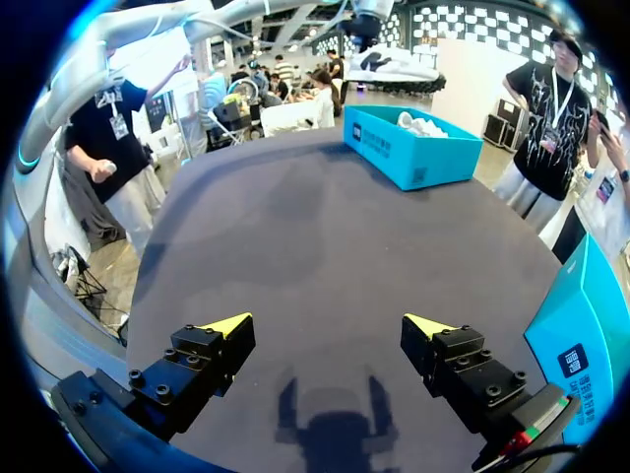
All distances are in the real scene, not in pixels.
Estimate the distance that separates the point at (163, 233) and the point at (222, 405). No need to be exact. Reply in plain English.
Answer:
Roughly 0.41 m.
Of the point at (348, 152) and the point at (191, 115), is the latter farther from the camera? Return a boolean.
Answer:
true
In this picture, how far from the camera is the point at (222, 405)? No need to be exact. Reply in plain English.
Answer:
The point at (222, 405) sits about 0.17 m away.
